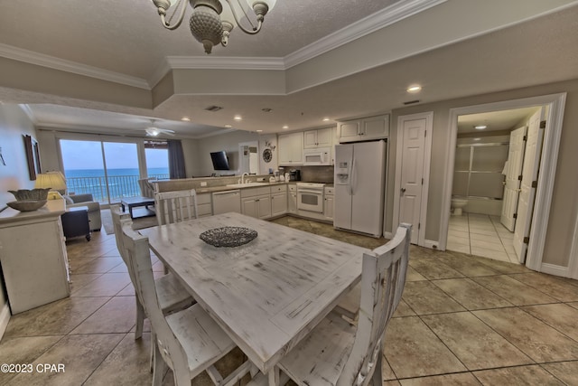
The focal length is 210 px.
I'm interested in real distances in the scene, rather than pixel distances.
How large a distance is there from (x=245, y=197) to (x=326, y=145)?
2.08m

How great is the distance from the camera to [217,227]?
194cm

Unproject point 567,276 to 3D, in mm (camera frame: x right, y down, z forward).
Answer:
(3121, 931, 2305)

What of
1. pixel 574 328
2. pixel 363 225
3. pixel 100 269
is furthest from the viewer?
pixel 363 225

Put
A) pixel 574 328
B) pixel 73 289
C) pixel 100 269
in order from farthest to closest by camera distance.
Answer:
1. pixel 100 269
2. pixel 73 289
3. pixel 574 328

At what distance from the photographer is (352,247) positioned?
4.73 ft

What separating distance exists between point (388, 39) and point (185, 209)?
10.0 ft

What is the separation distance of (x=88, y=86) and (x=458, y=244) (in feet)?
17.9

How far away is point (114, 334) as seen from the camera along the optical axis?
5.27ft

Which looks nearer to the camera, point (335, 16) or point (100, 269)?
point (335, 16)

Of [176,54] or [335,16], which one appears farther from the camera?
[176,54]

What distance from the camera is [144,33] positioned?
1.75 metres

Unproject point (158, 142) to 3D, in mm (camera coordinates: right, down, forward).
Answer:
(-4737, -1836, 7469)

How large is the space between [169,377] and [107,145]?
25.2 ft

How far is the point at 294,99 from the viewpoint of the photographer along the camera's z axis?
8.45ft

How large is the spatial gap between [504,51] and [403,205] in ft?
7.22

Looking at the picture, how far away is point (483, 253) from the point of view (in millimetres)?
2914

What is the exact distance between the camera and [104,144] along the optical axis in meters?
6.42

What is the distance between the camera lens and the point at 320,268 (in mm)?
1177

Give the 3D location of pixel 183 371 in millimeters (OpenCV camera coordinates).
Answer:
(-410, 696, 801)

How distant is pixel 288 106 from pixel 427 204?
2.52 metres

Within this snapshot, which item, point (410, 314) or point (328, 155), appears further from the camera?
point (328, 155)

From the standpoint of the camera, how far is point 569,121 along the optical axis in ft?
7.22
